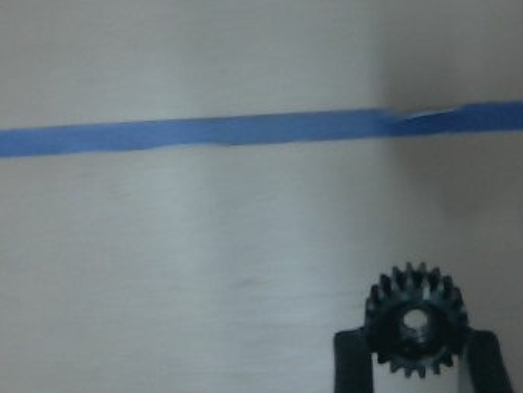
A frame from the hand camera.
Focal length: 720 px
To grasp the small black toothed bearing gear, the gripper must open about 2.2 centimeters.
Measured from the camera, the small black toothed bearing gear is 15.5 centimeters away.
